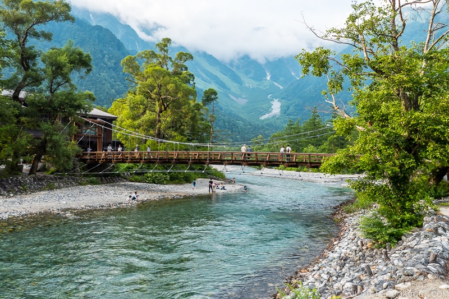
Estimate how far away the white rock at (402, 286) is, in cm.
611.7
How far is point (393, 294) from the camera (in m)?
5.863
